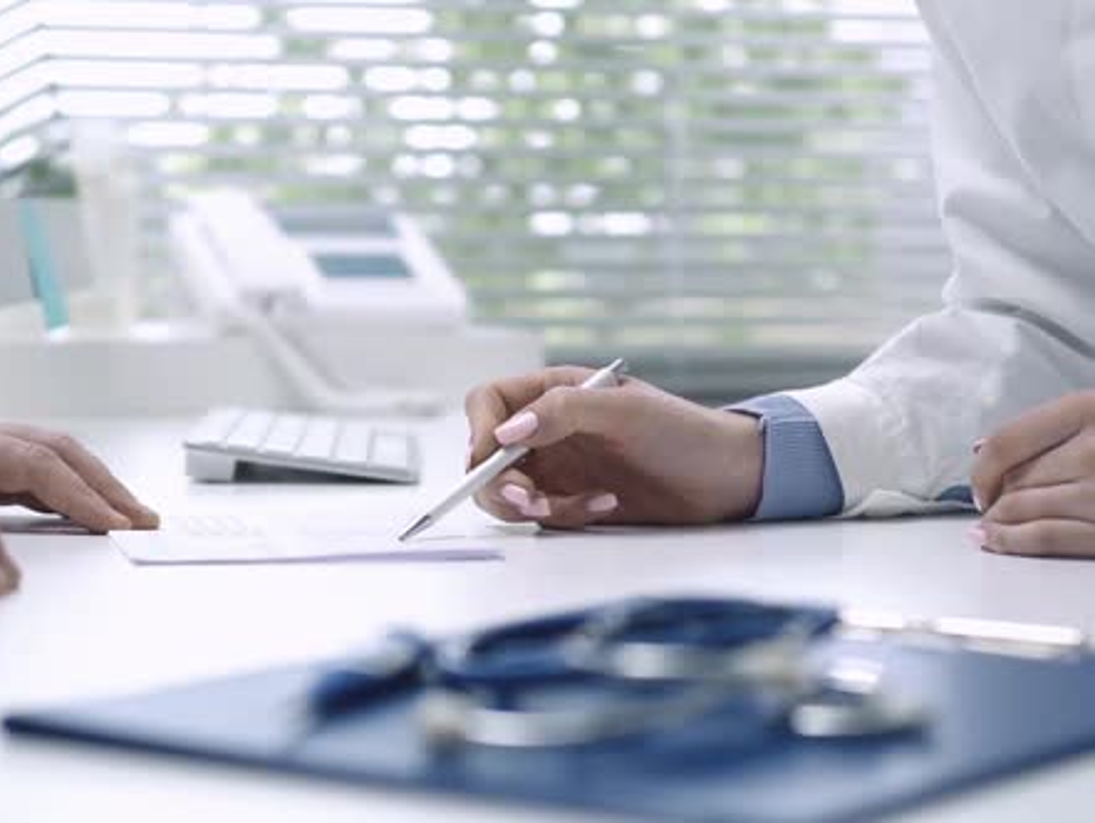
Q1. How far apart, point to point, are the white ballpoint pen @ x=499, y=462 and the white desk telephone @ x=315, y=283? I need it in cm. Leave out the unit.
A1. 98.5

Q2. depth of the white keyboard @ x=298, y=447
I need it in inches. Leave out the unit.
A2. 71.7

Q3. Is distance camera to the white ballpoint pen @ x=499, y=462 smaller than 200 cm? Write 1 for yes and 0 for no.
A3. 1

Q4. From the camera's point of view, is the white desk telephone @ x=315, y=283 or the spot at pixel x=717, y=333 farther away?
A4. spot at pixel x=717, y=333

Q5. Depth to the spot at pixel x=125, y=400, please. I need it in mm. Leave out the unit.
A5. 2403

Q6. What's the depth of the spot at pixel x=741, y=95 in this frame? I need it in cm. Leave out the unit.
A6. 315.9

